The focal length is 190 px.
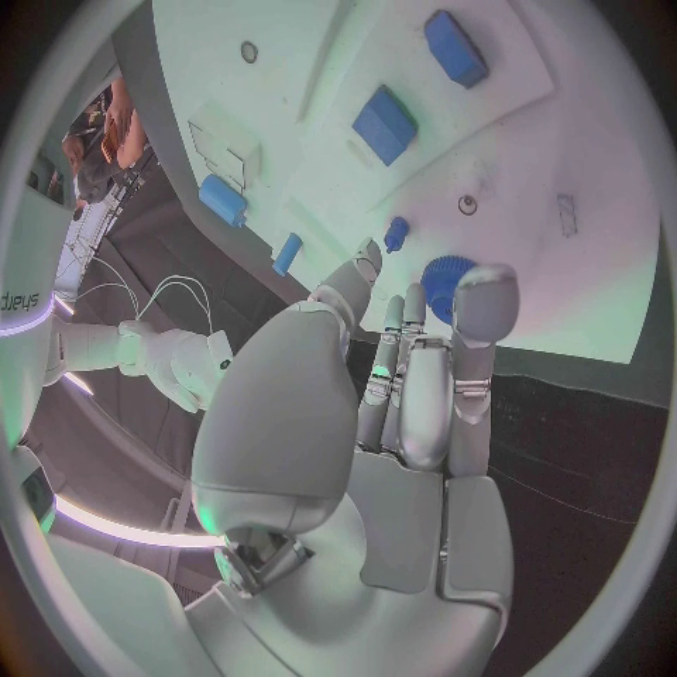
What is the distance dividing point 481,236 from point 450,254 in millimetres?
26

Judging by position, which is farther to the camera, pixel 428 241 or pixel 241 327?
pixel 241 327

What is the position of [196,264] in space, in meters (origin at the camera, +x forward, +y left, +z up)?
(1.013, 0.955, 0.401)

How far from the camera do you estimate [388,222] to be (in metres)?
0.12

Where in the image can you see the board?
[593, 141]

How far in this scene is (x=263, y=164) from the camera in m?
0.14

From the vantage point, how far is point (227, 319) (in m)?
1.11

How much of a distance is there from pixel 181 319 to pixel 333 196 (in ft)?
4.19

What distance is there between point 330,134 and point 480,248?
4.13 inches

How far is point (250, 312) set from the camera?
1.19 metres

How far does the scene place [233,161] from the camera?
12.2 centimetres

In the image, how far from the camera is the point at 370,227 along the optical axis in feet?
0.46

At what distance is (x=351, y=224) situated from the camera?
148 millimetres

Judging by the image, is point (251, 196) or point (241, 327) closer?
point (251, 196)

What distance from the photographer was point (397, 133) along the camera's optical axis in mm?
58

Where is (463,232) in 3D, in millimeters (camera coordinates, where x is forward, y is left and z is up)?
(94, -72, 52)

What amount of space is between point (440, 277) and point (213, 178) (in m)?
0.27

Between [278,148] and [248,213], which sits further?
[248,213]

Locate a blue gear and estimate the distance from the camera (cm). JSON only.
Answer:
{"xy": [446, 282], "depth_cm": 11.3}
